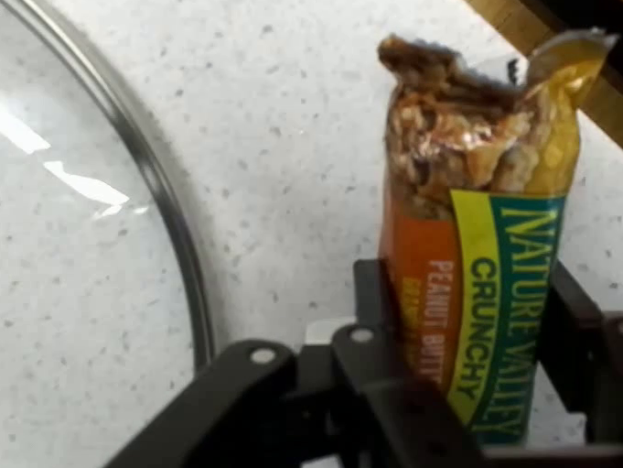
**The spot at (615, 201) — depth?
(a) 186 mm (b) 122 mm**
a

**So is the spot at (454, 364) further from the camera than 85 mm, would you say?
(a) Yes (b) No**
a

**Depth reading at the bar at pixel (487, 220)?
(a) 135 mm (b) 281 mm (c) 406 mm (d) 195 mm**
a

**Estimate how far from the lens the spot at (32, 219) is.
(a) 208 mm (b) 143 mm**
a

**Can you see whether the spot at (139, 284) or the spot at (533, 252) is farther from the camera?
(a) the spot at (139, 284) (b) the spot at (533, 252)**
a

**Tell me how far into the scene the spot at (372, 378) sits, measured from the camera.
(a) 109 mm (b) 63 mm (c) 190 mm (d) 36 mm**
a

**What's the distance from my viewpoint to the spot at (61, 123)?
(a) 100 mm (b) 198 mm**
b

